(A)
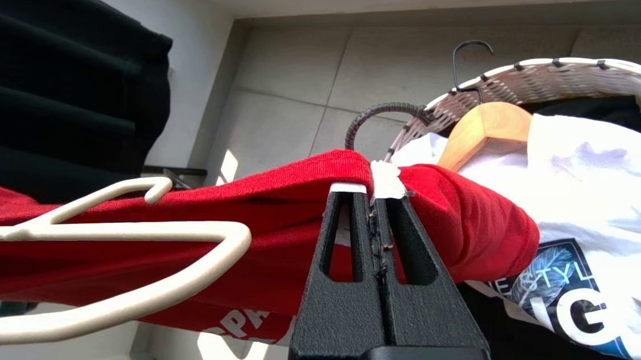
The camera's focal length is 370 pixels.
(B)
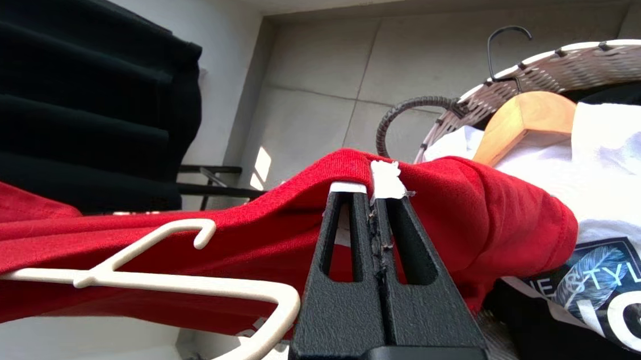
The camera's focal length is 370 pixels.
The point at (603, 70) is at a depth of 1.2 feet.
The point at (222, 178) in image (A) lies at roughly 4.9 feet from the camera.
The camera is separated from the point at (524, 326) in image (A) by 1.2 feet.
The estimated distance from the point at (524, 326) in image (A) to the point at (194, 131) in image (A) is 4.7 feet.
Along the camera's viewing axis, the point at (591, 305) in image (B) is 1.0 feet out.
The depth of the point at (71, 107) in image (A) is 1.8 feet.
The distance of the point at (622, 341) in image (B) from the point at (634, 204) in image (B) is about 0.4 feet.
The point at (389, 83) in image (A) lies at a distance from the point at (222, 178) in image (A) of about 2.6 feet.
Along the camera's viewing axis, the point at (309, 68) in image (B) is 4.5 feet out.
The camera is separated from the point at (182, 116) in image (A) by 4.9 feet.
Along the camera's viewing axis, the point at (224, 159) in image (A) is 5.0 feet out.
